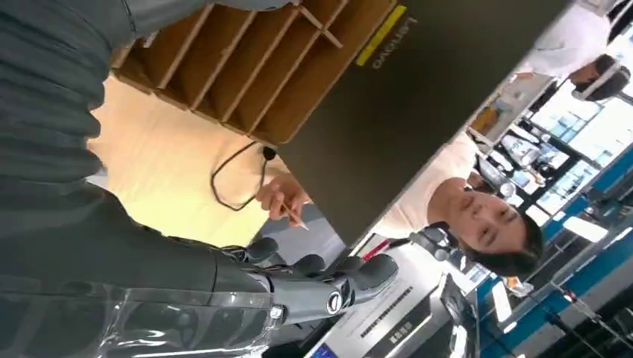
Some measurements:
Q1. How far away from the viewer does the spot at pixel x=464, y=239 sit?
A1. 77.7 centimeters

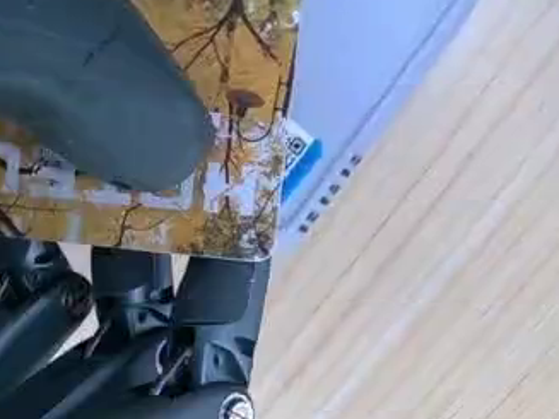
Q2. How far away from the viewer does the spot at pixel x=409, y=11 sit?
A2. 16.6 centimeters

